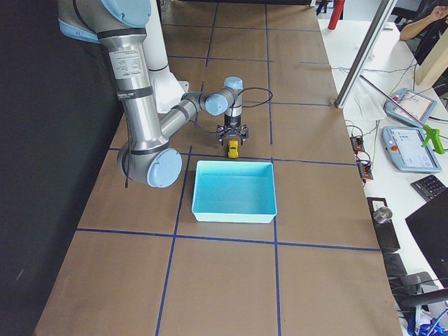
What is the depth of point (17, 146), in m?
0.806
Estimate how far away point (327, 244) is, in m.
1.006
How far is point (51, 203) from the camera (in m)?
1.012
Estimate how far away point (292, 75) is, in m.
1.613
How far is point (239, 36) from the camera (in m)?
1.869
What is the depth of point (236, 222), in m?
1.055
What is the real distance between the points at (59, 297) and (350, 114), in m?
1.675
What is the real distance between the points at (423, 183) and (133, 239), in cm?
136.9
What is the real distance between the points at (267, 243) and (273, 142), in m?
0.519
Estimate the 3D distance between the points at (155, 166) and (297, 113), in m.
0.980
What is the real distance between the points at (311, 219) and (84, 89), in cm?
114.1
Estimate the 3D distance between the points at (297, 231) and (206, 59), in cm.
123.9
